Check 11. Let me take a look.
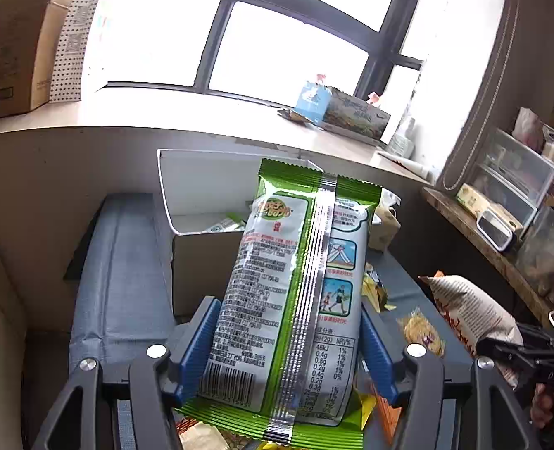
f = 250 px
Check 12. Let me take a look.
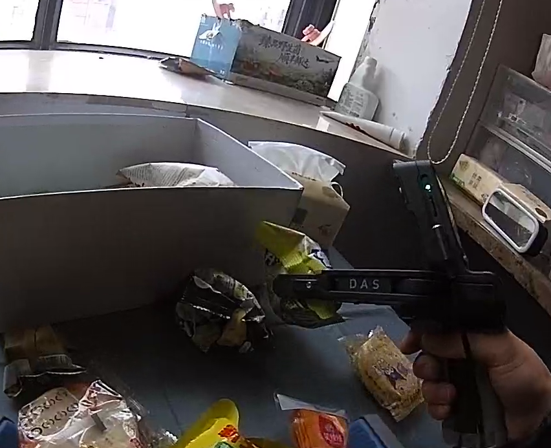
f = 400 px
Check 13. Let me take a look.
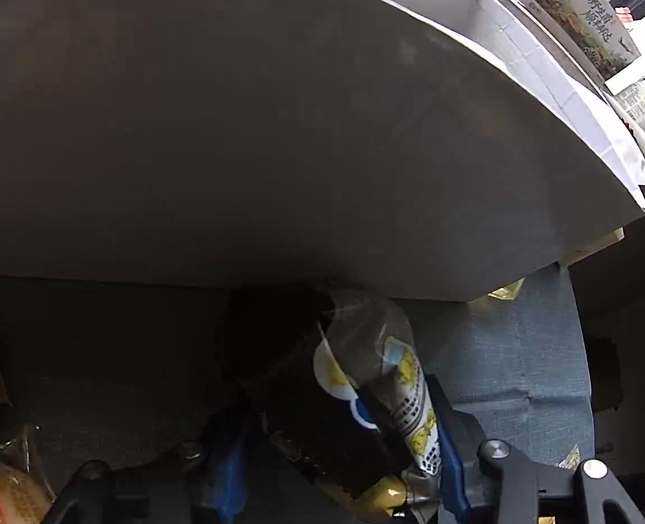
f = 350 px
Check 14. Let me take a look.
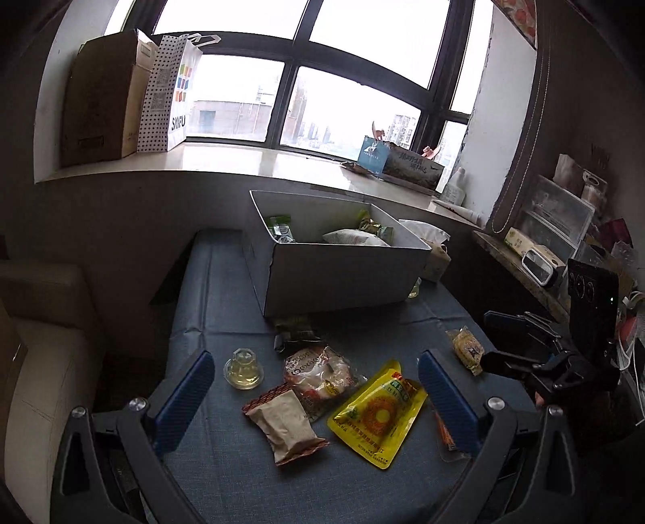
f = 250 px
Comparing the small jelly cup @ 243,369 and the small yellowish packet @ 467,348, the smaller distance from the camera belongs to the small jelly cup.
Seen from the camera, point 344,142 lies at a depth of 102.9 centimeters.
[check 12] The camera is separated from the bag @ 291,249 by 33.7 centimeters.
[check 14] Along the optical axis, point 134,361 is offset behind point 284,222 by 24.0 centimeters.
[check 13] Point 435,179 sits 8.1 centimeters from the camera.
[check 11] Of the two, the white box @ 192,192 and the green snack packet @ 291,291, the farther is the white box.
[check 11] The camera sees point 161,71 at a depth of 76.6 centimeters.
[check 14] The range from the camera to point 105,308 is 54.4 centimeters.
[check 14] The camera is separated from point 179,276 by 56.6 centimeters.
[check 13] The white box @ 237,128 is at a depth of 6.1 centimeters.
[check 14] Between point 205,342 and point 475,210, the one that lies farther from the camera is point 475,210.
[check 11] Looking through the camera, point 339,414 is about 7.6 centimeters away.
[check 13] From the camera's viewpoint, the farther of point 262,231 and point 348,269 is point 348,269.
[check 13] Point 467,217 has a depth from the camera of 9.8 centimeters.
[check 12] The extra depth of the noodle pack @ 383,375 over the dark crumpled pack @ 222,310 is 4.6 centimeters.
